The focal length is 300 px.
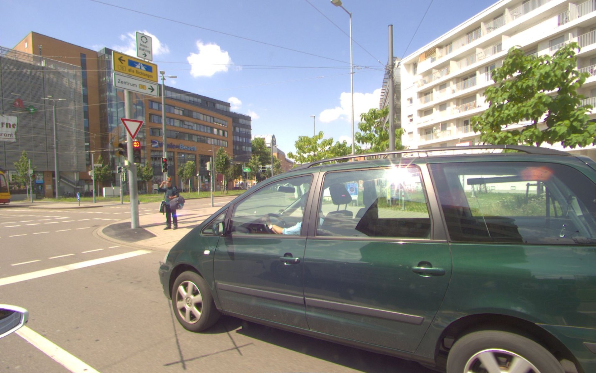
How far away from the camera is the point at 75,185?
188ft

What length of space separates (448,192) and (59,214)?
68.8ft

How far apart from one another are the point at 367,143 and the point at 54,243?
657 inches

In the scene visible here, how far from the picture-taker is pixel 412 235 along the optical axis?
354cm

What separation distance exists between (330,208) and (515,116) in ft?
36.6

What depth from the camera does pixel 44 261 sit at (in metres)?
6.58

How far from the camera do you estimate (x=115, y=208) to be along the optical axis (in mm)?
21234

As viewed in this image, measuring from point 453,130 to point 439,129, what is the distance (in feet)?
9.92

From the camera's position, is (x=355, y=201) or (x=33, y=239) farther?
(x=33, y=239)

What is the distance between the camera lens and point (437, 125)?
45499 mm

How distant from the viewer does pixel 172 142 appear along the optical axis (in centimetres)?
7967

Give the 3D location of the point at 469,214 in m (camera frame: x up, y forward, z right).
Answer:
(-0.13, 1.88, 1.05)

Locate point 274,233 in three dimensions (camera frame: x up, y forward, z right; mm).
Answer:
(-455, 3487, -274)

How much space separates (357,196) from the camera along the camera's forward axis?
2.68 meters

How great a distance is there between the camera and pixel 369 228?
3.24 m

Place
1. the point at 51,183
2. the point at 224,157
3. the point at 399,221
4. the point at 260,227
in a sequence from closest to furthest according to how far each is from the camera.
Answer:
the point at 260,227 → the point at 399,221 → the point at 224,157 → the point at 51,183

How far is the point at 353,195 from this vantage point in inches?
105

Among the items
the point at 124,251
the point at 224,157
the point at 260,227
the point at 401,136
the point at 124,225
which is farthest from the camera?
the point at 224,157

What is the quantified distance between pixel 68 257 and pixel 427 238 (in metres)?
7.59

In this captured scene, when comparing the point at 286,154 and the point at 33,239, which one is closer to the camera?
the point at 33,239

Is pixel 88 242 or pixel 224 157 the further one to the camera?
pixel 224 157

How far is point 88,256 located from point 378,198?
698cm

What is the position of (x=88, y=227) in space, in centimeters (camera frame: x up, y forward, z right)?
(-138, 1218, -839)
